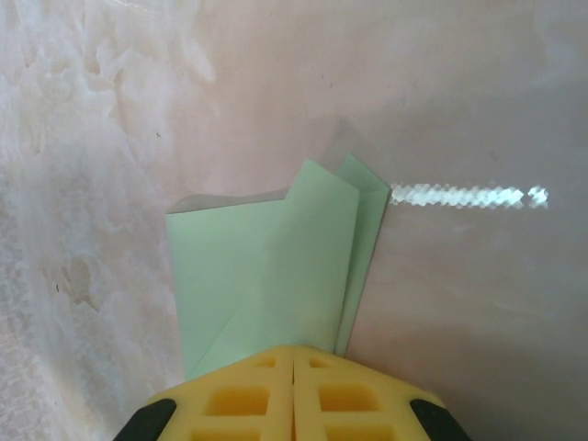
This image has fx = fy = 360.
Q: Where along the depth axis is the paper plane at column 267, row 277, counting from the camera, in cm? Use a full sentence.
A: The estimated depth of the paper plane at column 267, row 277 from the camera is 9.6 cm.
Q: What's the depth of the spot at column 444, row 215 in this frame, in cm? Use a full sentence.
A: Along the camera's viewing axis, the spot at column 444, row 215 is 6.7 cm out.
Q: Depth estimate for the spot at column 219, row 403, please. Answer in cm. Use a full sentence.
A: Relative to the camera, the spot at column 219, row 403 sits at a depth of 6.9 cm.
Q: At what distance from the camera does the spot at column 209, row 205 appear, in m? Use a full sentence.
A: From the viewpoint of this photo, the spot at column 209, row 205 is 0.109 m away.
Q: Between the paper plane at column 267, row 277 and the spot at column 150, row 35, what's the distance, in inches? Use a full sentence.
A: The segment joining the paper plane at column 267, row 277 and the spot at column 150, row 35 has a length of 3.4 in.
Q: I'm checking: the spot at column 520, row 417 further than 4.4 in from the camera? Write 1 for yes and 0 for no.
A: 0
